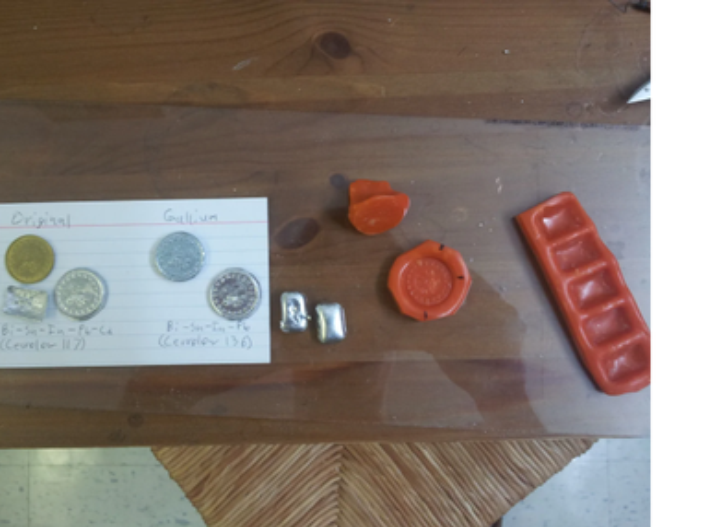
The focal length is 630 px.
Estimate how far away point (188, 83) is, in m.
0.298
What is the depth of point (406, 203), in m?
0.282
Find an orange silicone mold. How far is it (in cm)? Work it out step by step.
Location: (590, 293)
Edge pixels: (546, 201), (636, 389)
Size in pixels = √((636 − 546)² + (389 − 201)²) = 208 px
Real size ≈ 9.7 cm
Depth = focal length × real size ÷ size in pixels = 630 × 9.7 ÷ 208 = 29.4 cm
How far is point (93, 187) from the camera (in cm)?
29.6
